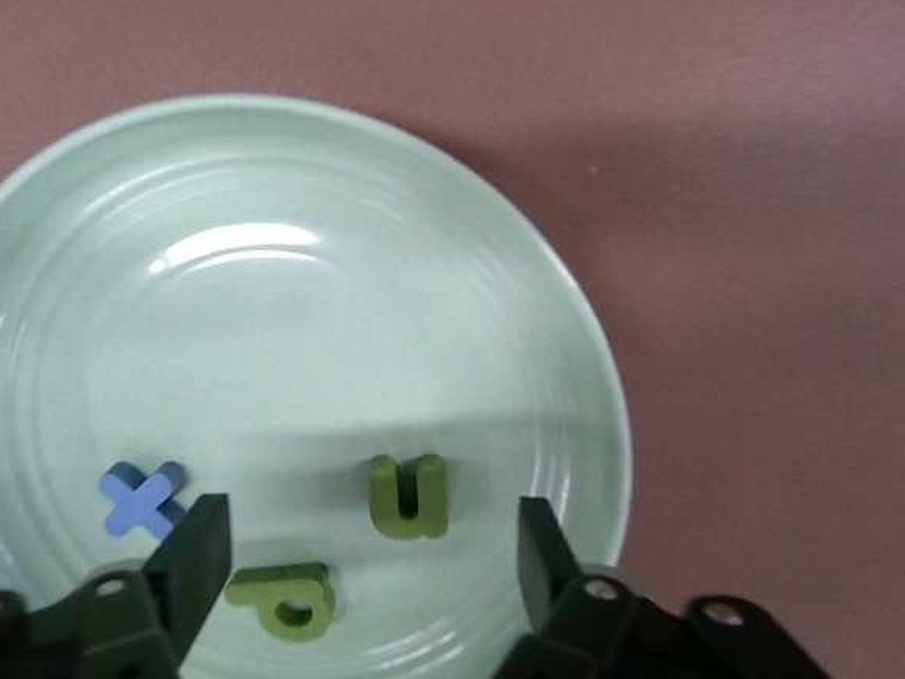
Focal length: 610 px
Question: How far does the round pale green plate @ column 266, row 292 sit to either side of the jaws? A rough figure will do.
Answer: Left by 32 mm

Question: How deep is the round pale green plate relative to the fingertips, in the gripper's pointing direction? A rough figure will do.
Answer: 18 mm

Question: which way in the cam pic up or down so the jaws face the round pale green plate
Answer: Up

